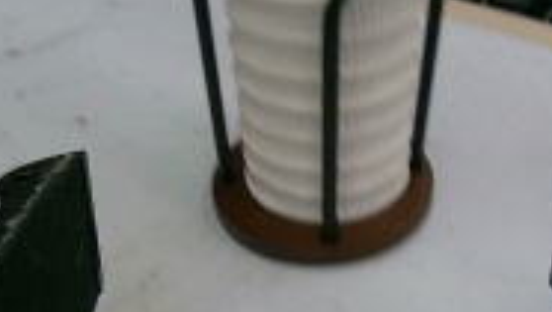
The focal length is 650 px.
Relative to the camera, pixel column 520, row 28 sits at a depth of 45.4 cm.
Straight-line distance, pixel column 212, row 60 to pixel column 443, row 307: 14.0 cm.
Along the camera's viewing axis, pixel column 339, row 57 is 24.0 cm out.
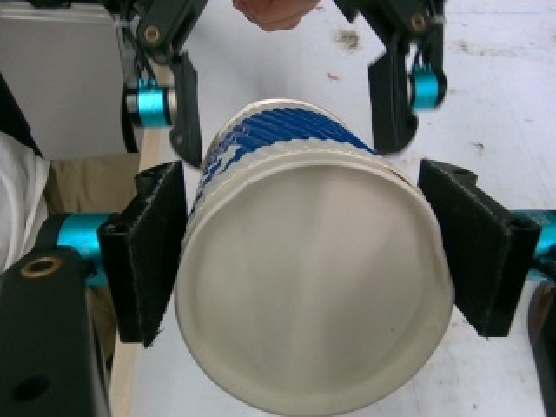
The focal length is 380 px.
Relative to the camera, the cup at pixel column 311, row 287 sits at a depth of 8.1 cm.
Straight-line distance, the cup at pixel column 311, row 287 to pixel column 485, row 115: 31.3 cm.
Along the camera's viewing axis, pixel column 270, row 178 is 7.2 cm out.
